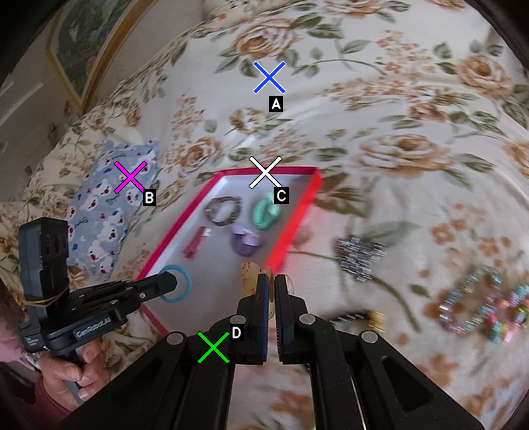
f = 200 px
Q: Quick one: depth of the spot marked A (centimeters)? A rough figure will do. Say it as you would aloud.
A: forty centimetres
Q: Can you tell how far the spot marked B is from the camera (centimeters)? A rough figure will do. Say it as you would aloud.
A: fifty-eight centimetres
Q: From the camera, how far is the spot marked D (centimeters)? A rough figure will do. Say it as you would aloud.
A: six centimetres
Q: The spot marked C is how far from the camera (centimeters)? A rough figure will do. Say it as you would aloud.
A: thirty-three centimetres
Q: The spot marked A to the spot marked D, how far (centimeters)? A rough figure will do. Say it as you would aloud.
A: fifty-three centimetres
